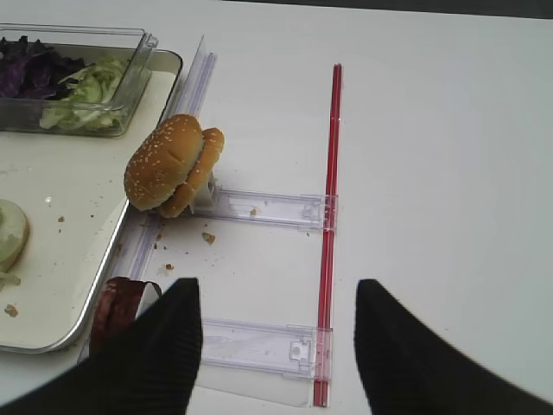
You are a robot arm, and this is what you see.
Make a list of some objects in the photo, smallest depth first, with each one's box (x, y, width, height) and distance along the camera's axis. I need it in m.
1. red rod: [314, 64, 28, 343]; 0.310 m
2. clear acrylic rack: [107, 38, 231, 368]; 0.323 m
3. pale green vegetable slice: [0, 200, 29, 90]; 0.379 m
4. metal tray: [0, 51, 183, 303]; 0.420 m
5. clear plastic container: [0, 24, 157, 113]; 0.444 m
6. purple cabbage: [0, 36, 85, 63]; 0.477 m
7. green lettuce: [41, 57, 85, 74]; 0.478 m

